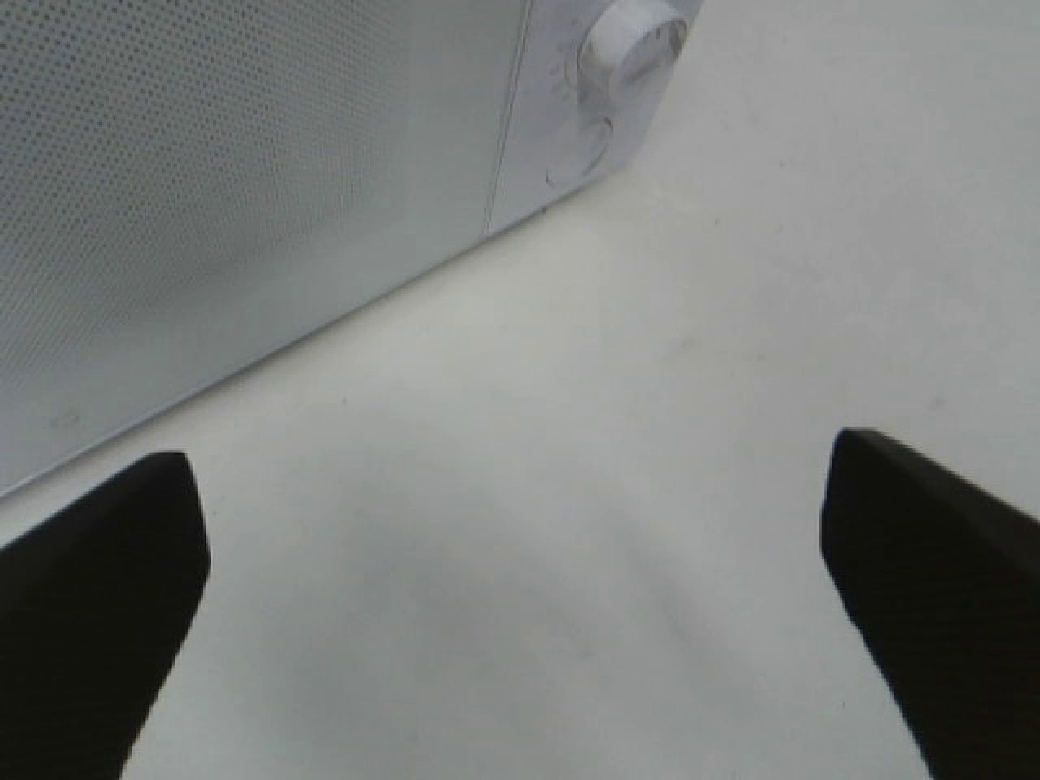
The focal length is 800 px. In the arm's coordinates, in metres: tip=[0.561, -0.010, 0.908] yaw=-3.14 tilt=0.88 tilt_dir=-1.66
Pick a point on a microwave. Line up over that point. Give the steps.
Microwave: at (229, 171)
Spot straight below the gripper: (447, 694)
Offset right in the image ≈ -0.069 m
Offset up in the image ≈ 0.112 m
Image right, in the arm's axes = (cos(yaw), sin(yaw)) = (cos(-3.14), sin(-3.14)) = (-1.000, -0.002)
Image up, in the arm's axes = (-sin(yaw), cos(yaw)) = (0.002, -1.000)
Move = offset right · image right + offset up · image up = -0.069 · (-1.000, -0.002) + 0.112 · (0.002, -1.000) = (0.069, -0.112) m
Goal = tip + move = (0.561, -0.010) + (0.069, -0.112) = (0.630, -0.122) m
Length of the move = √(0.069² + (-0.112)²) = 0.132 m
Already lined up (within 0.02 m)? 0.132 ≥ 0.02, so no
